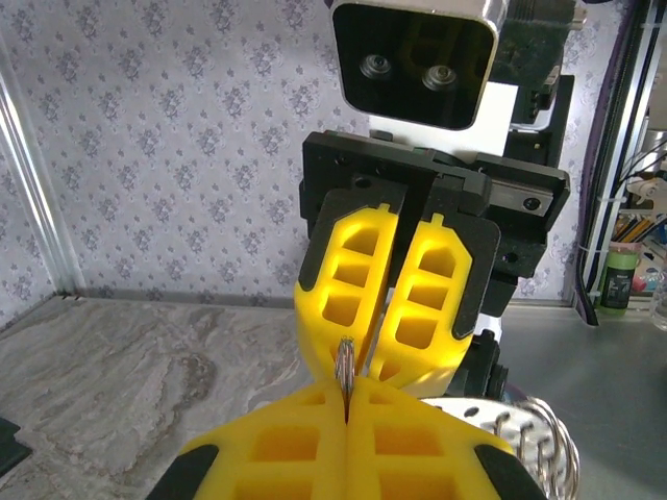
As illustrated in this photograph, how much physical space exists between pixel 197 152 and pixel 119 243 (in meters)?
0.273

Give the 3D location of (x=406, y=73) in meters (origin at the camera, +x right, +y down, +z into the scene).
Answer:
(0.020, -0.051, 0.118)

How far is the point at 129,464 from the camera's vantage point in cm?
46.4

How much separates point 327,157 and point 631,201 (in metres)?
1.136

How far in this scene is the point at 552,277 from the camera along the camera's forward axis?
734mm

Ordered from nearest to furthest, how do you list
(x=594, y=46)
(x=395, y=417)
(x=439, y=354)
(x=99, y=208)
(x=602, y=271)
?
(x=395, y=417) < (x=439, y=354) < (x=594, y=46) < (x=602, y=271) < (x=99, y=208)

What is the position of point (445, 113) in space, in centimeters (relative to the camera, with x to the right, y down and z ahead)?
(3.3, -4.3, 12.7)

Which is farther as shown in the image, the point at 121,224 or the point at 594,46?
the point at 121,224

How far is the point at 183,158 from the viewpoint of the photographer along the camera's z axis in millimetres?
738

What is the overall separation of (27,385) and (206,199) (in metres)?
0.399

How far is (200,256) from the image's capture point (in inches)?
32.22

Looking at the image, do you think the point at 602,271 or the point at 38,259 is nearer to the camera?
the point at 602,271

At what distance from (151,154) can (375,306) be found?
28.92 inches

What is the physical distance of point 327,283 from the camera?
0.126 meters

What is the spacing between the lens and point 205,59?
2.172 ft

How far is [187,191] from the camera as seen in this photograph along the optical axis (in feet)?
2.506

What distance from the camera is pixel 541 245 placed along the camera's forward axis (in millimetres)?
155

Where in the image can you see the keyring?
(345,363)
